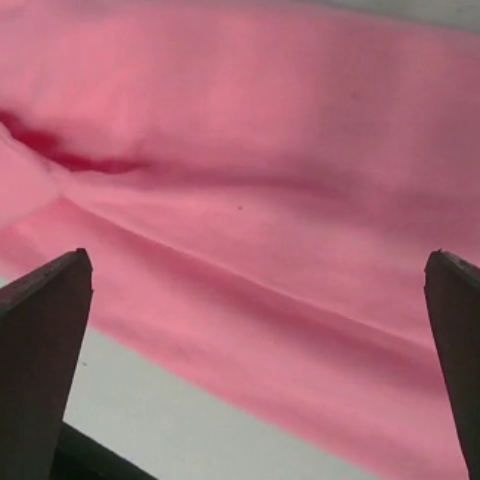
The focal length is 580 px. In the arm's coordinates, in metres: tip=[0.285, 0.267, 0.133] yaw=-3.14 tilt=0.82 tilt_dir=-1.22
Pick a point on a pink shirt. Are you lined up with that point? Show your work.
Pink shirt: at (300, 133)
Where the gripper would land, going straight down: (348, 204)
Gap right in the image ≈ -0.022 m
Gap up in the image ≈ 0.031 m
Image right, in the arm's axes = (cos(yaw), sin(yaw)) = (cos(-3.14), sin(-3.14)) = (-1.000, -0.002)
Image up, in the arm's axes = (-sin(yaw), cos(yaw)) = (0.002, -1.000)
Move = gap right · image right + gap up · image up = -0.022 · (-1.000, -0.002) + 0.031 · (0.002, -1.000) = (0.022, -0.031) m
Target = tip + move = (0.285, 0.267) + (0.022, -0.031) = (0.307, 0.236) m
Length of the move = √(0.022² + (-0.031)²) = 0.038 m
Lined up (within 0.02 m)? 0.038 ≥ 0.02, so no
